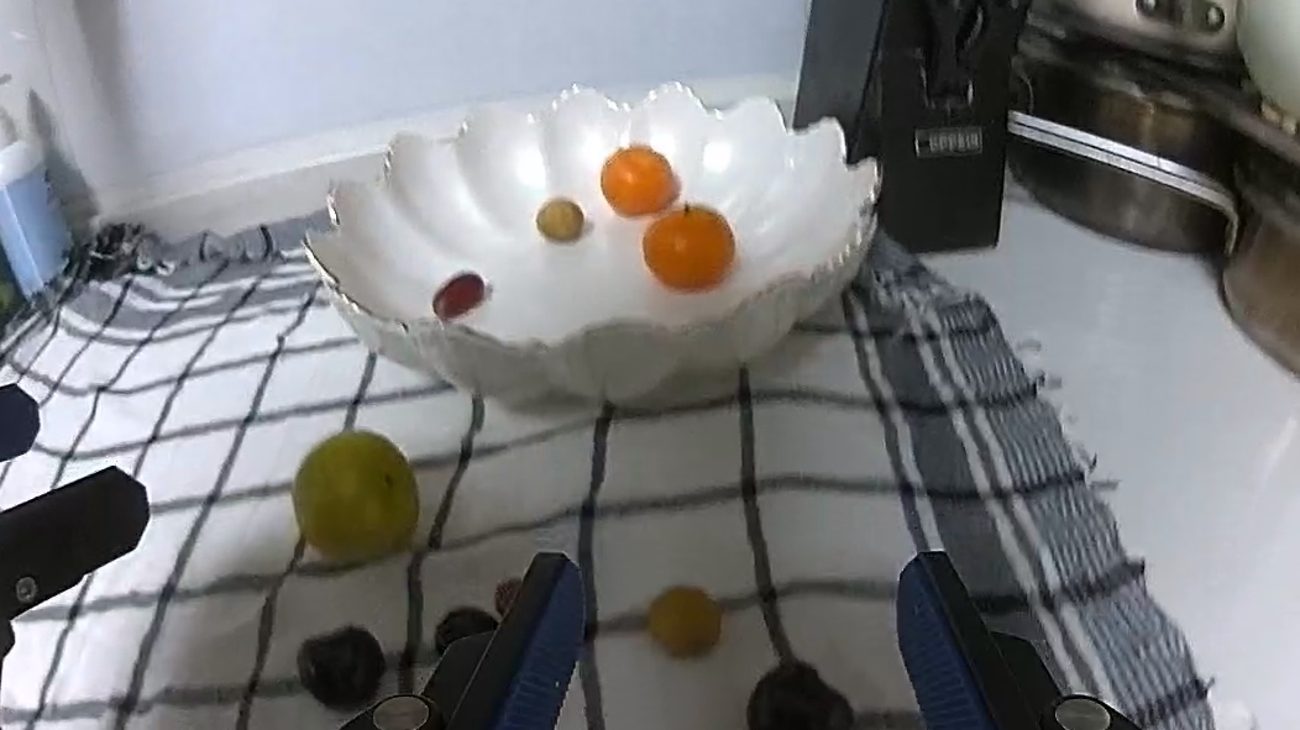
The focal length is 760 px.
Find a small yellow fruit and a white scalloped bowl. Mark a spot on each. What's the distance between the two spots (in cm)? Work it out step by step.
Small yellow fruit: pixel (683, 620), depth ~ 22.3 cm
White scalloped bowl: pixel (805, 305), depth ~ 30.1 cm
Offset across the image ~ 11.0 cm
Depth offset = 30.1 - 22.3 = 7.8 cm
Straight-line distance = sqrt(offset across the image**2 + depth offset**2) = sqrt(11.0**2 + 7.8**2) = 13.5 cm
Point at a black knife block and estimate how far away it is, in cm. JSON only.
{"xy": [928, 58], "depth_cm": 37.4}
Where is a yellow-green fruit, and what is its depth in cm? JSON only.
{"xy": [356, 497], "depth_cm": 23.3}
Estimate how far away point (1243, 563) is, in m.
0.247
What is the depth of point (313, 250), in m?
0.308
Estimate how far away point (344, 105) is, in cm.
47.3
